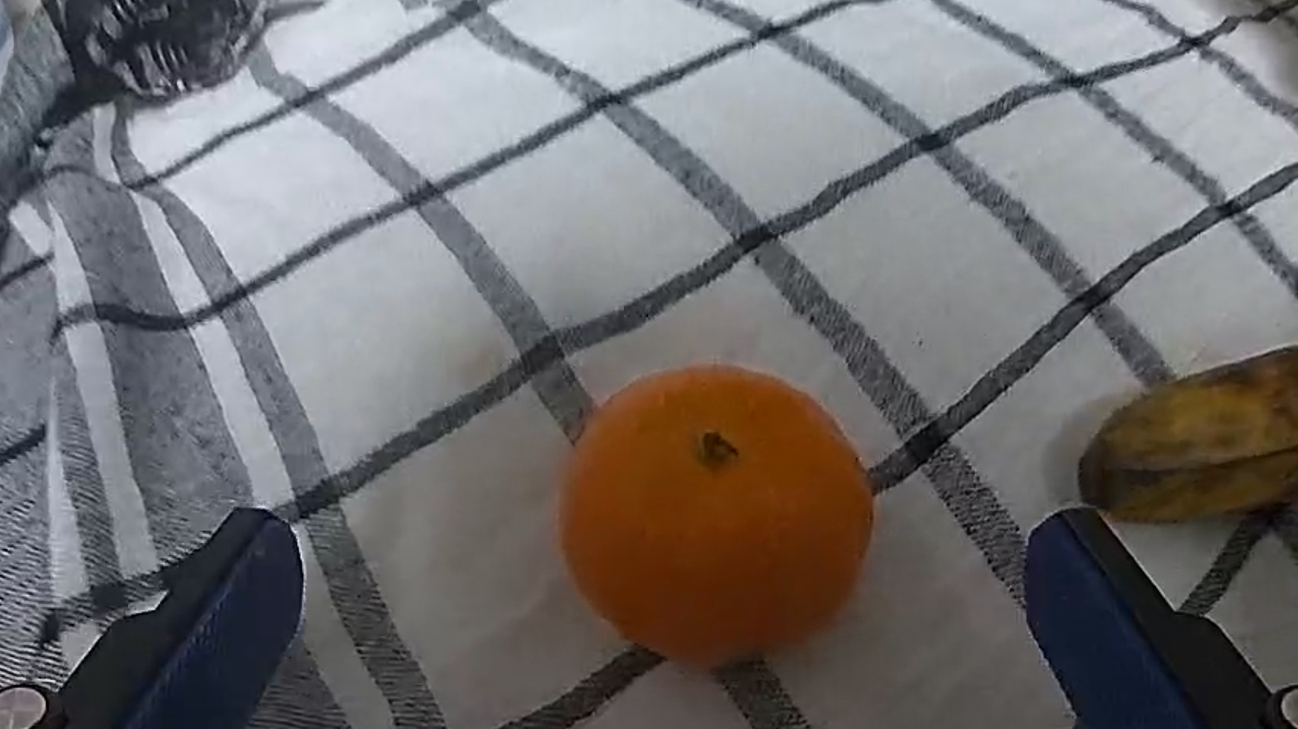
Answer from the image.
[request] Check whether the glossy orange near x=719, y=510 measures more than 3.8 inches from side to side. Reply YES or NO.
[reply] NO
[request] Between the checked cloth near x=947, y=90 and the glossy orange near x=719, y=510, which is further from where the shot was taken?
[reply] the checked cloth
[request] How far would I have to move to get from the checked cloth near x=947, y=90 to the glossy orange near x=719, y=510 in a straight line?
[reply] 6.1 inches
